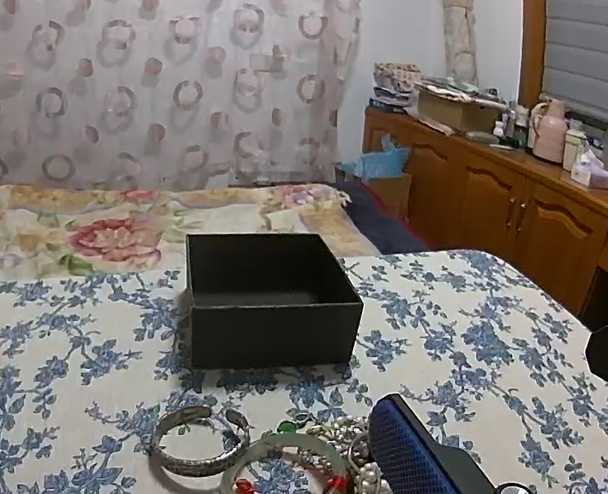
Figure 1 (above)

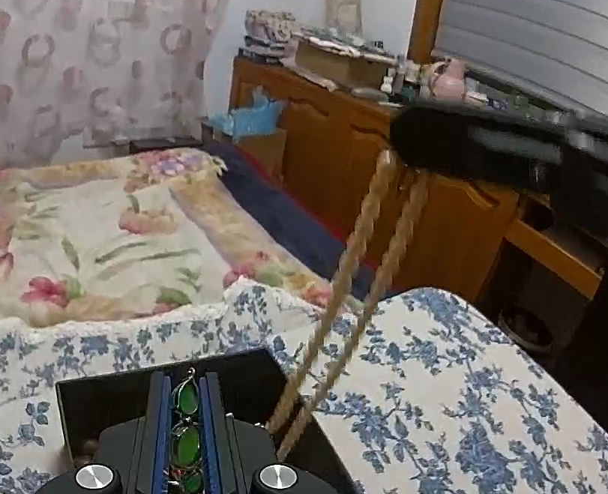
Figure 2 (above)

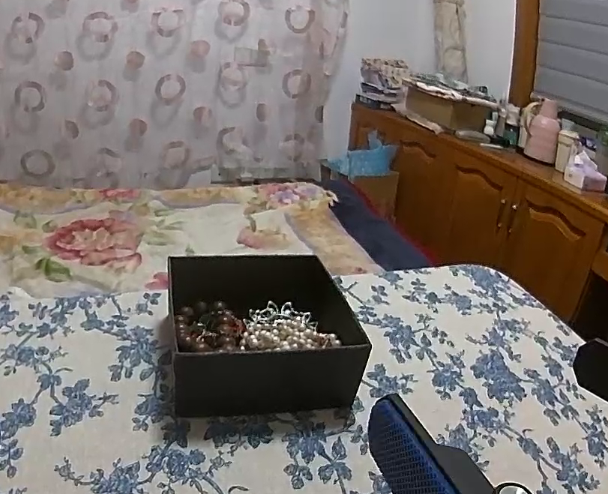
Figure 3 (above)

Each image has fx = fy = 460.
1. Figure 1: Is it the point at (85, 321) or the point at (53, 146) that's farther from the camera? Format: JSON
{"estimate": "point at (53, 146)"}
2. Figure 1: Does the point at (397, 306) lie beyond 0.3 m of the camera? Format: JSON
{"estimate": true}
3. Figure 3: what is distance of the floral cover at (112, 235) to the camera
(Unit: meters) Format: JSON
{"estimate_m": 1.136}
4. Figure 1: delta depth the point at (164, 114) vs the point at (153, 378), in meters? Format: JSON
{"estimate_m": 1.734}
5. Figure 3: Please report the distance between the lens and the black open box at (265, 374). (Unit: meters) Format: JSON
{"estimate_m": 0.281}
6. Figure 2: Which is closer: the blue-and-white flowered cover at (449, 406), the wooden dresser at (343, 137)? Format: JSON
{"estimate": "blue-and-white flowered cover"}
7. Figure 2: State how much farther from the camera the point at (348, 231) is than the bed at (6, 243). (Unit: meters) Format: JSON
{"estimate_m": 0.965}
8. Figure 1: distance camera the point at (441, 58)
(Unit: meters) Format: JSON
{"estimate_m": 2.308}
